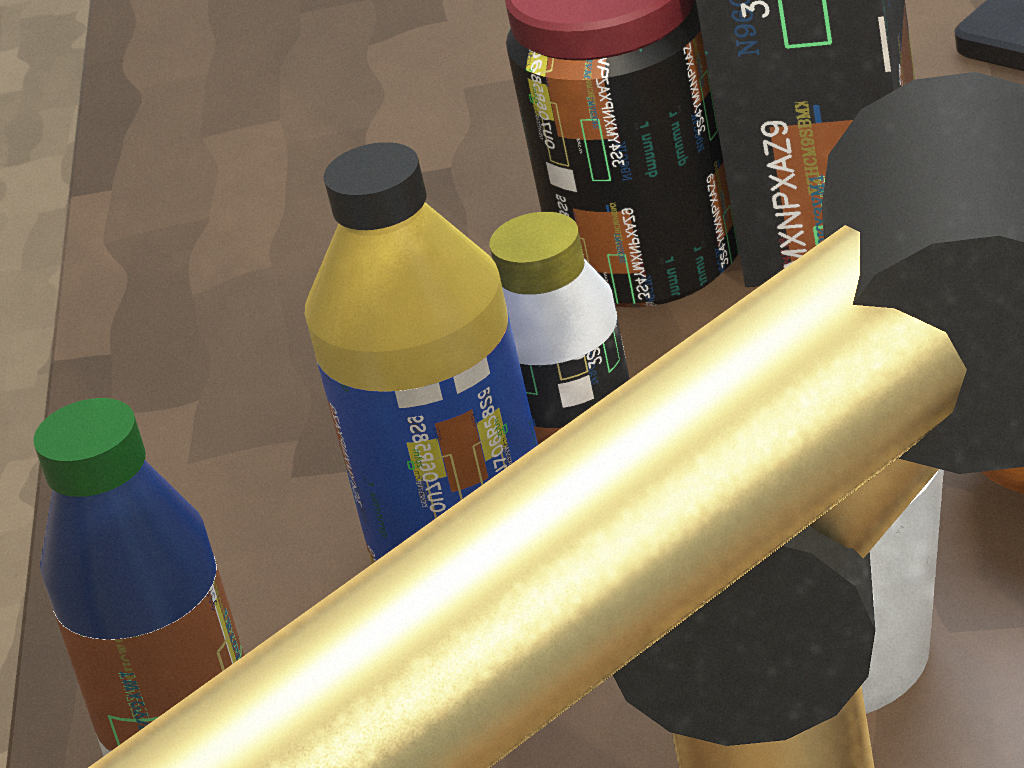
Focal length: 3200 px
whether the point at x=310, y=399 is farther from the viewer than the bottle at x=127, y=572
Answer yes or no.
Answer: yes
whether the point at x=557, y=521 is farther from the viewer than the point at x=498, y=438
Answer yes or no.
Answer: no
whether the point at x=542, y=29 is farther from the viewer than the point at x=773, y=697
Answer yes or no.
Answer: yes
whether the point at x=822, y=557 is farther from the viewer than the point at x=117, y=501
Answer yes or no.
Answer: no
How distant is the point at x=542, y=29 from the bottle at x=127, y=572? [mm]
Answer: It's about 288 millimeters.
